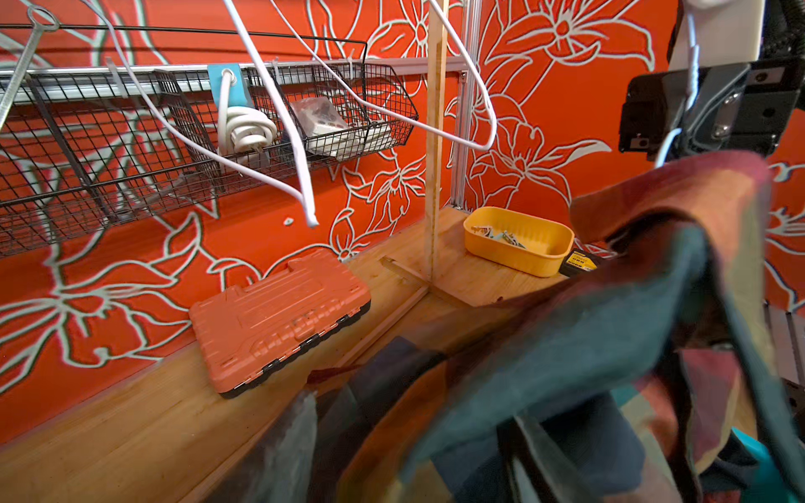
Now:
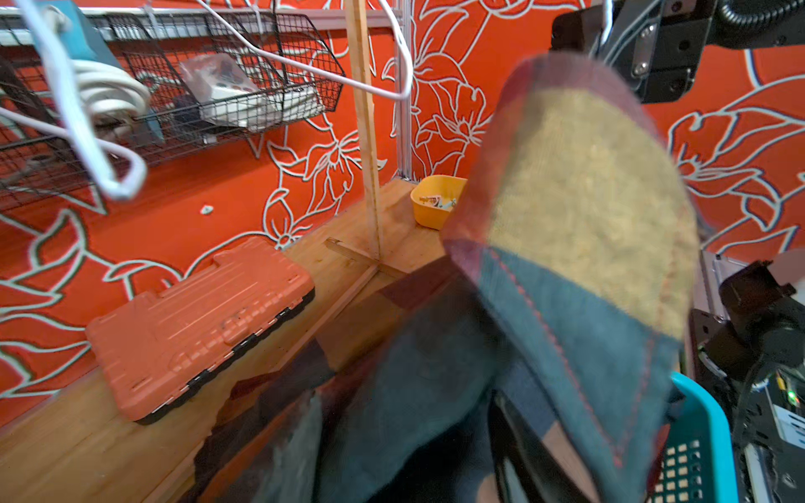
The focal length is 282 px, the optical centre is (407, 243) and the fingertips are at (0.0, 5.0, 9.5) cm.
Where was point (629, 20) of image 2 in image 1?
[716, 89]
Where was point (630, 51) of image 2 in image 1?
[714, 115]
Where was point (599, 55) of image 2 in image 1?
[685, 119]
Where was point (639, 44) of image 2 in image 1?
[722, 109]
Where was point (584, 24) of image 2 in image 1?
[665, 88]
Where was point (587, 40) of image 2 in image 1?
[671, 104]
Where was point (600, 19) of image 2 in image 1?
[685, 85]
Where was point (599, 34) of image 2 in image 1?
[684, 99]
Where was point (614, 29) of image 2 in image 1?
[700, 96]
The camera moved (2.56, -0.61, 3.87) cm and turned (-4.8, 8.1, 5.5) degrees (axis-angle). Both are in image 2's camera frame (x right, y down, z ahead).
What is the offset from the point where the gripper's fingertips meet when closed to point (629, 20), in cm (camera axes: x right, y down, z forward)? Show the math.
Match in image 1: (716, 89)
Lens distortion: small, but non-square pixels can throw off triangulation
Depth by eye ≈ 18.3 cm
Right of the camera ≈ 14.5 cm
Down from the camera ≈ -13.6 cm
Offset = (right, down, depth) − fingertips = (14.5, -13.6, 18.3) − (0.0, 5.0, 9.5) = (14.5, -18.6, 8.8) cm
Would closing now pinch that exact spot? no
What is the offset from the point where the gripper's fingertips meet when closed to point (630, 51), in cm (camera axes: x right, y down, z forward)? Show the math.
Match in image 1: (714, 115)
Lens distortion: small, but non-square pixels can throw off triangulation
Depth by eye ≈ 19.8 cm
Right of the camera ≈ 15.7 cm
Down from the camera ≈ -12.7 cm
Offset = (right, down, depth) − fingertips = (15.7, -12.7, 19.8) − (0.0, 5.0, 9.5) = (15.7, -17.7, 10.3) cm
Would closing now pinch that exact spot? no
